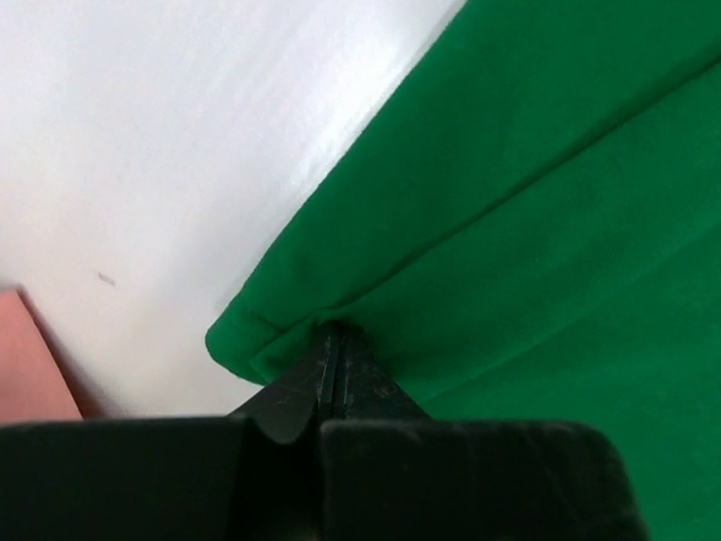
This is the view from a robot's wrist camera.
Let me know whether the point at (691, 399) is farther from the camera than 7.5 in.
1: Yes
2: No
2

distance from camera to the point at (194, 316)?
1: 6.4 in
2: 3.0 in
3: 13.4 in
1

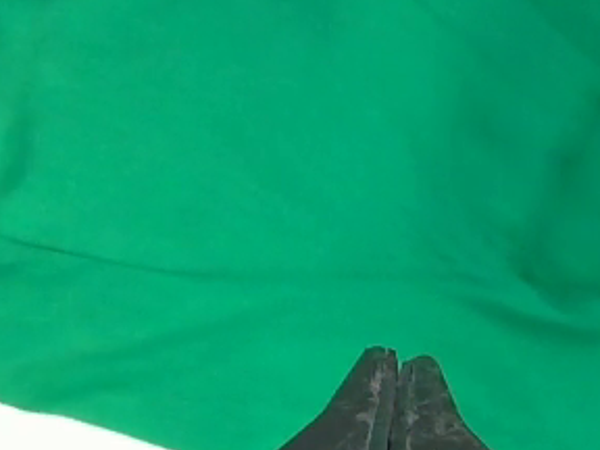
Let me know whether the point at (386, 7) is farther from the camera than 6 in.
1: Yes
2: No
1

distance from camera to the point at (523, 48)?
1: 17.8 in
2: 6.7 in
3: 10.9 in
3

